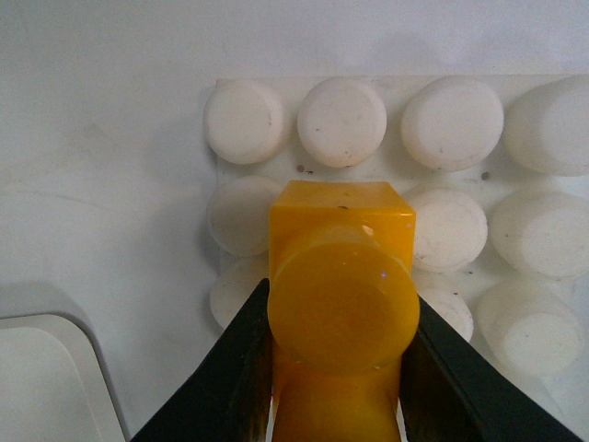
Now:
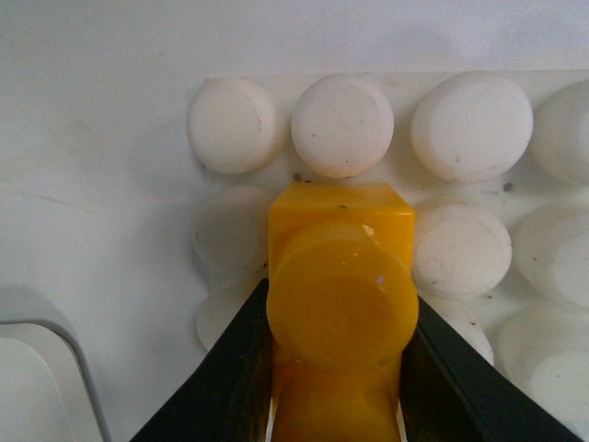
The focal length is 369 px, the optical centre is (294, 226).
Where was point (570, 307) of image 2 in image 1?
[536, 275]
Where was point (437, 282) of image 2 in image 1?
[424, 256]
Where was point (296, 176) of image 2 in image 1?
[300, 167]
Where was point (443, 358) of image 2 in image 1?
on the gripper
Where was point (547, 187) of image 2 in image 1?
[517, 175]
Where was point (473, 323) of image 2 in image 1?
[455, 293]
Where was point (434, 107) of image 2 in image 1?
[421, 106]
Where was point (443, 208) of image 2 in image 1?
[429, 193]
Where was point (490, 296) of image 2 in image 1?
[470, 272]
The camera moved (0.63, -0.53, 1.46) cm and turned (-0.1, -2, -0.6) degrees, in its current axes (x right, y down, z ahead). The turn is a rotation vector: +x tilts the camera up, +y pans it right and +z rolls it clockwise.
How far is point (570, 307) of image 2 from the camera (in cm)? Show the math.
In image 1: (536, 275)
Lens distortion: small
Without the rotation = (536, 275) rotated by (0.1, 2, 0.6) degrees = (554, 278)
Disparity in y = 278 − 307 = -29 px
Pixels from centre = 278 − 226 = 52 px
Depth = (focal length × move down − pixels from centre × move ahead) ÷ disparity = (369 × (-0.53) − 52 × 1.46) ÷ (-29) = (-195.57 − 75.92) ÷ (-29) = -271.49 ÷ (-29) = 9.4 cm
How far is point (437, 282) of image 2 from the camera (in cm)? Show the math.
In image 1: (424, 256)
Lens distortion: small
Without the rotation = (424, 256) rotated by (0.1, 2, 0.6) degrees = (438, 257)
Disparity in y = 257 − 282 = -25 px
Pixels from centre = 257 − 226 = 31 px
Depth = (focal length × move down − pixels from centre × move ahead) ÷ disparity = (369 × (-0.53) − 31 × 1.46) ÷ (-25) = (-195.57 − 45.26) ÷ (-25) = -240.83 ÷ (-25) = 9.6 cm
